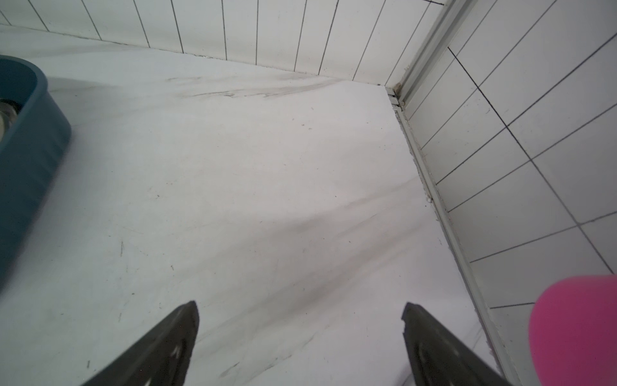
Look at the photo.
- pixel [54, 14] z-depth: 35 centimeters
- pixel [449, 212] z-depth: 38 centimeters
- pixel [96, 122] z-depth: 28 centimeters
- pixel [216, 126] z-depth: 31 centimeters
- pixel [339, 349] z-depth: 20 centimeters
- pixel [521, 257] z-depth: 28 centimeters
